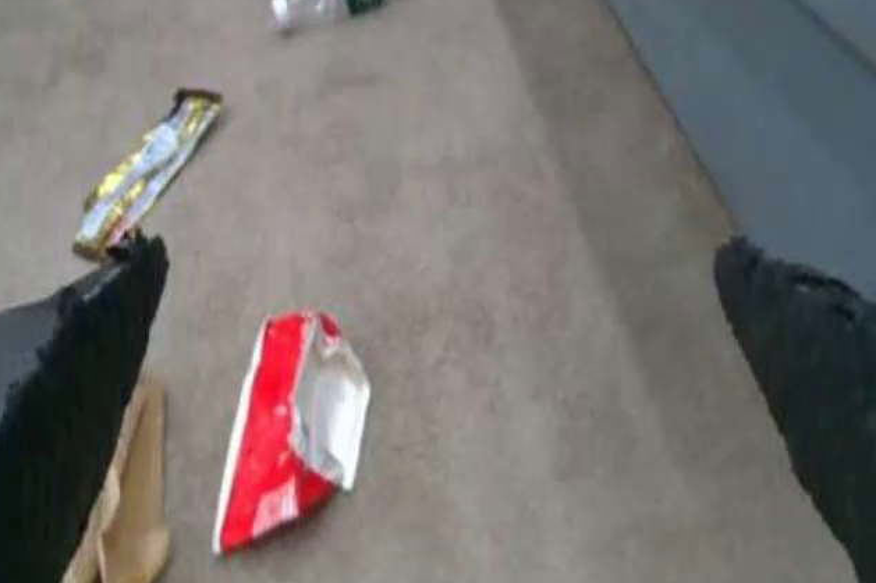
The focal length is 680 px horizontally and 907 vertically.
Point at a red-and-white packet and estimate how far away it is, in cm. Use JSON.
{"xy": [297, 433], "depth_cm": 44.7}
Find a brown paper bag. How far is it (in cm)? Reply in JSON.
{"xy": [120, 555], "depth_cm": 43.5}
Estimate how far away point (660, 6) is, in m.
0.634
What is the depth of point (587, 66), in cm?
73.1
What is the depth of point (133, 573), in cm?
43.8
